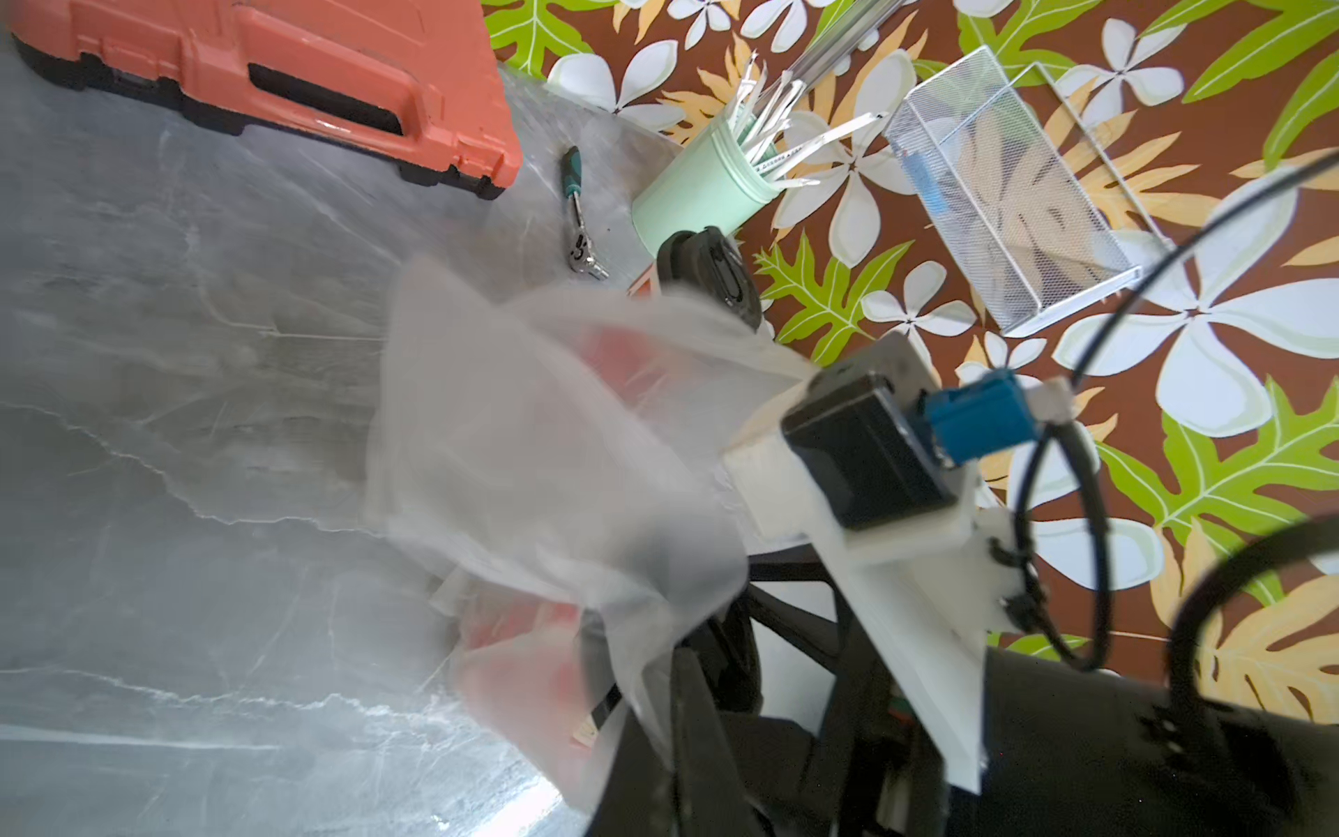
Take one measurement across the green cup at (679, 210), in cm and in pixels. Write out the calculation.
Real size ≈ 15.0 cm
Opposite edges: (642, 241), (745, 157)
Size in pixels = sqrt((745 - 642)^2 + (241 - 157)^2) = 133 px
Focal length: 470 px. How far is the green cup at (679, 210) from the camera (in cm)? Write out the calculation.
Depth = focal length * real size / size in pixels = 470 * 15.0 / 133 = 53.0 cm
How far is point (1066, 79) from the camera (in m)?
0.525
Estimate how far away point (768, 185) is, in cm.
50.3
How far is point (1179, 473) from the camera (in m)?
0.497
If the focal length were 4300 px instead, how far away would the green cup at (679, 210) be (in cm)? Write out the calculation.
Depth = focal length * real size / size in pixels = 4300 * 15.0 / 133 = 485.0 cm
